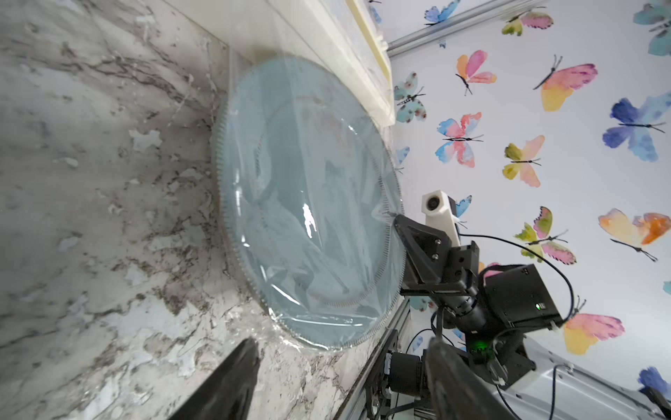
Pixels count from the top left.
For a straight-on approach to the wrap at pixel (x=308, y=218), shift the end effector 0.021 meters to the left and 0.012 meters up.
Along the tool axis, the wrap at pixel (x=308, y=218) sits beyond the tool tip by 0.082 meters.
